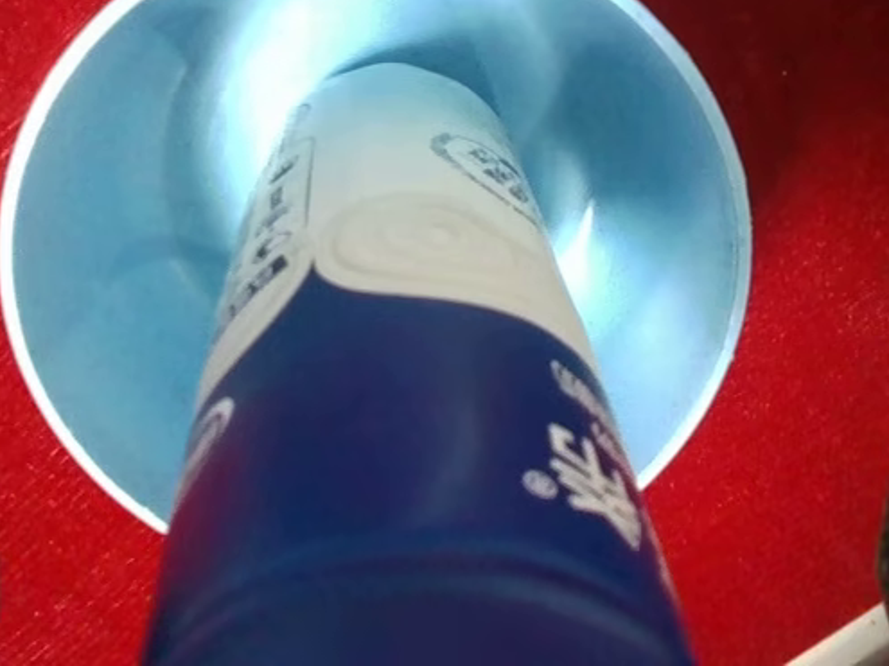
the bottle at (x=410, y=494) target offset from fingertips:
left: 0.4cm / up: 2.3cm / back: 2.9cm
